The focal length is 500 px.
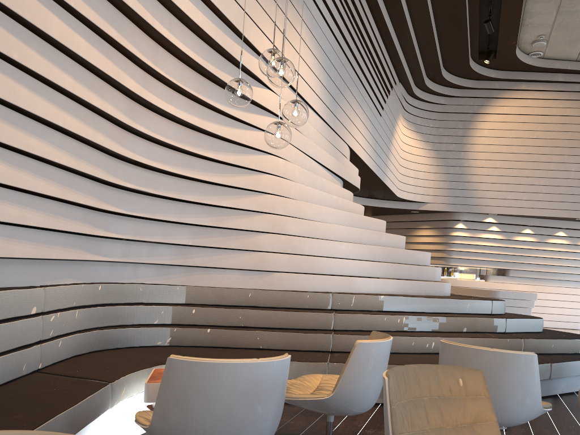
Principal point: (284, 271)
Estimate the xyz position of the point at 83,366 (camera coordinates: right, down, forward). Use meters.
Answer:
(-1.35, 0.64, 3.37)

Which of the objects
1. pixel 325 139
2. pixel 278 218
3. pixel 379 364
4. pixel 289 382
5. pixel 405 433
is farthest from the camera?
pixel 325 139

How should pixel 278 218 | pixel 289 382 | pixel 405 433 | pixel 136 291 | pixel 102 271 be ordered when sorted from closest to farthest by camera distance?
1. pixel 405 433
2. pixel 289 382
3. pixel 102 271
4. pixel 136 291
5. pixel 278 218

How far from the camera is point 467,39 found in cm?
969

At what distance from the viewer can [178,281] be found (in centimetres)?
441

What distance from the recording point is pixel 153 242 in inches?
180

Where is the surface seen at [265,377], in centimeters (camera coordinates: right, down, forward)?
(-7, 43, 205)

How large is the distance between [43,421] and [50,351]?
110 cm

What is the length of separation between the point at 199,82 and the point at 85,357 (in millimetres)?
2189

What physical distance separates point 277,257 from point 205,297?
77 centimetres

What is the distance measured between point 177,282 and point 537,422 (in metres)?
3.25

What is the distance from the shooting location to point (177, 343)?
4323mm

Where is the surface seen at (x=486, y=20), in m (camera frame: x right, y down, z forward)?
(3.73, -4.63, 9.22)

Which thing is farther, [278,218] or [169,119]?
[278,218]

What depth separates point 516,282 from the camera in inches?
508

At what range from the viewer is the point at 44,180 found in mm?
2749

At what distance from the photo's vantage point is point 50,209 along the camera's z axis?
9.60 feet

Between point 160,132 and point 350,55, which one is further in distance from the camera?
point 350,55

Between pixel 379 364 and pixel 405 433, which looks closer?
pixel 405 433

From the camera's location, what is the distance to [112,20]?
9.08 feet

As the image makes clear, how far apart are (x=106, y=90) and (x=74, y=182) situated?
579 millimetres

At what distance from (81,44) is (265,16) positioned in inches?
79.9

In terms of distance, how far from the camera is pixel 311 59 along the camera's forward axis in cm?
528
